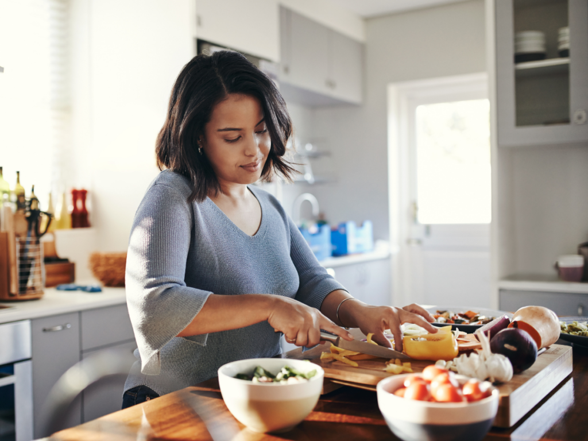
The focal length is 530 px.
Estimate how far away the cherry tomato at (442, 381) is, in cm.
65.8
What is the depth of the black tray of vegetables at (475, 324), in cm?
135.7
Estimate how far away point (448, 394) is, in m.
0.640
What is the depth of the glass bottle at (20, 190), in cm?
219.1
